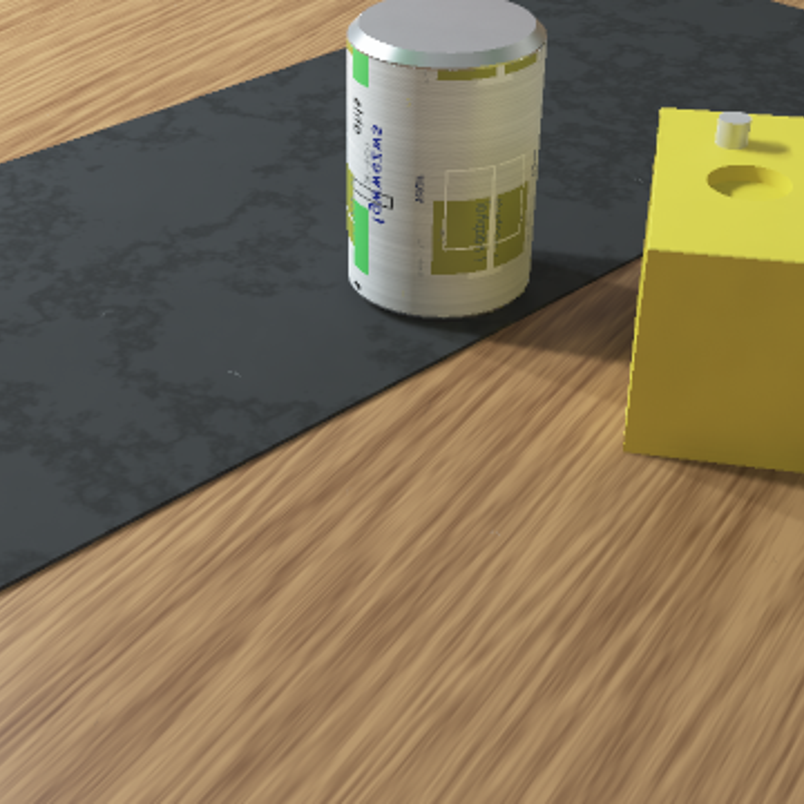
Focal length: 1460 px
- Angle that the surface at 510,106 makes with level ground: 90°
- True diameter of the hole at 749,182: 1.1 in
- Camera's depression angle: 34°
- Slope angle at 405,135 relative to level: 90°
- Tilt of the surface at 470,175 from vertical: 0°
